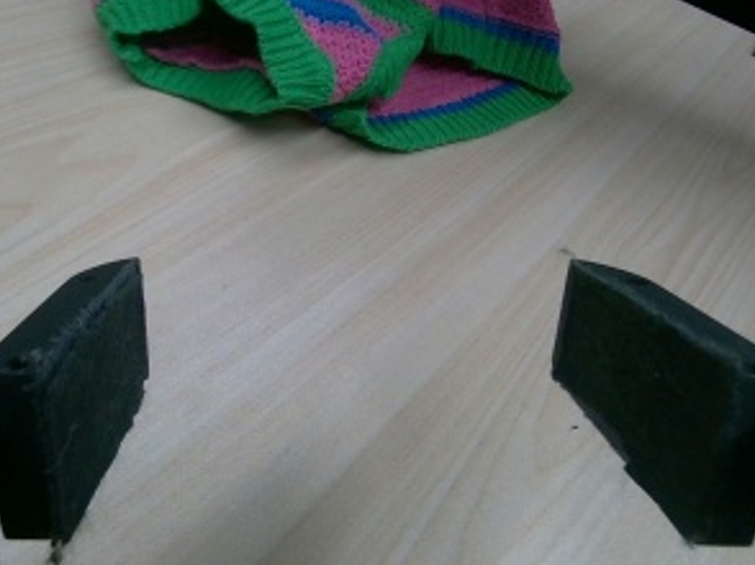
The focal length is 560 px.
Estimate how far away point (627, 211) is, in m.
0.23
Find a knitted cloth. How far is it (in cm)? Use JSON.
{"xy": [409, 55], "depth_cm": 23.7}
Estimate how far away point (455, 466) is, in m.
0.15
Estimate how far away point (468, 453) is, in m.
0.15
